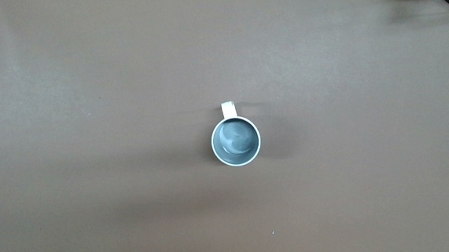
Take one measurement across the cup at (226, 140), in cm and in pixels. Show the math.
Physical size ~ 9.2 cm
Opposite edges: (213, 153), (249, 120)
Size in pixels = sqrt((249 - 213)**2 + (153 - 120)**2) = 49 px
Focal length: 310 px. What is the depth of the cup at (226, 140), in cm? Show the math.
Depth = focal length * physical size / size in pixels = 310 * 9.2 / 49 = 58.2 cm
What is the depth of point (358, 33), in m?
0.55
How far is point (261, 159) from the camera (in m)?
0.60
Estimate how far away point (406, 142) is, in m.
0.59
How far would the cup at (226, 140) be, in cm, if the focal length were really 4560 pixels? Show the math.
Depth = focal length * physical size / size in pixels = 4560 * 9.2 / 49 = 856.2 cm
